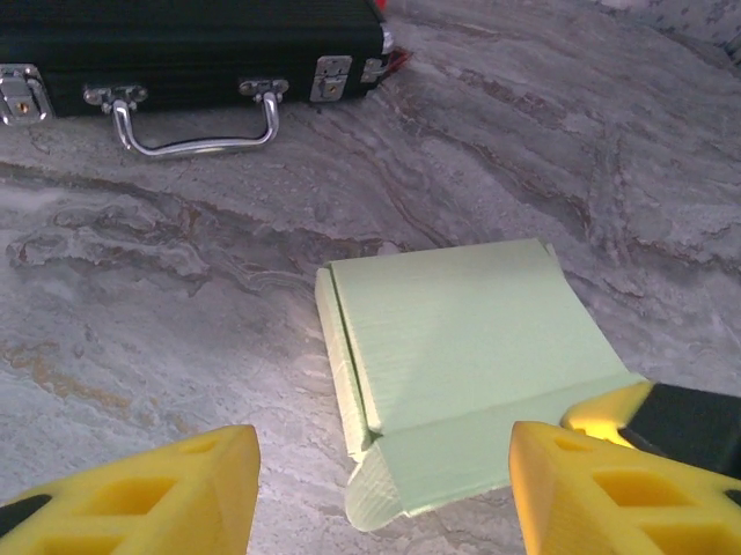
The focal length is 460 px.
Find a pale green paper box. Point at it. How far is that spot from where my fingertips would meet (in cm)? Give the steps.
Where the fingertips would meet: at (382, 448), depth: about 9.3 cm
Pale green paper box: at (461, 341), depth: about 23.7 cm
Forward = object depth - fingertip depth = 23.7 - 9.3 = 14.4 cm
Right of the fingertips: about 4.3 cm
Down from the fingertips: about -0.2 cm
Straight-line distance = sqrt(forward^2 + right^2 + down^2) = sqrt(14.4^2 + 4.3^2 + (-0.2)^2) = 15.0 cm
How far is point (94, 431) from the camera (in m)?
0.222
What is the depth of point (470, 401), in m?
0.216
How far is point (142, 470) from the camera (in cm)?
7.1
